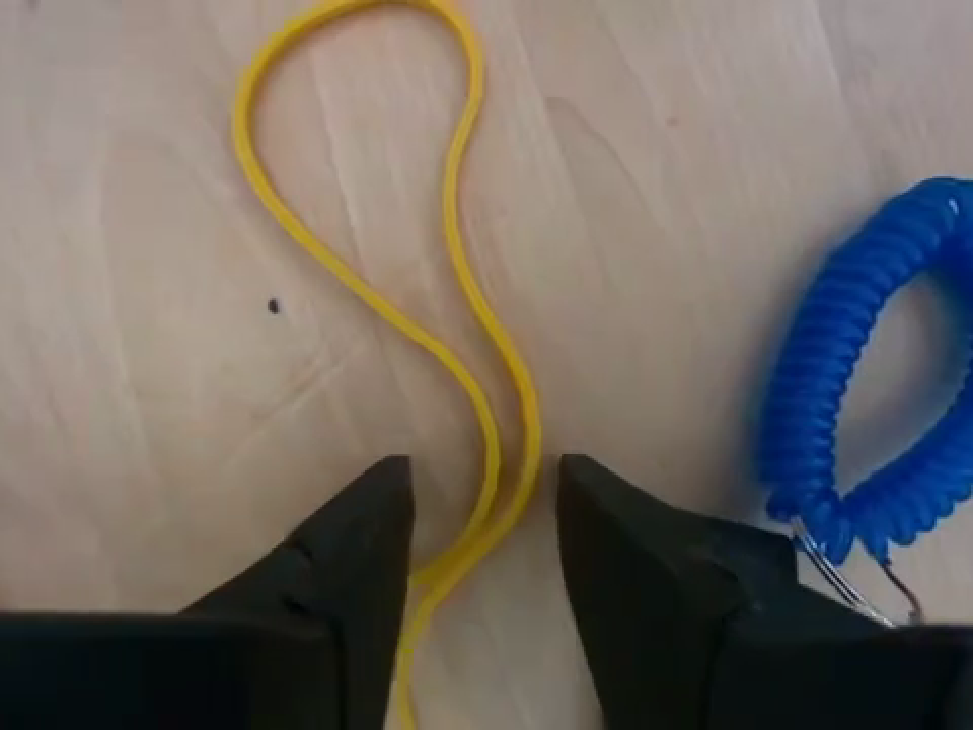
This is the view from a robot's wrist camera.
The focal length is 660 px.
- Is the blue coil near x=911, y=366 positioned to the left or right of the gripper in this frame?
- Pretty sure it's right.
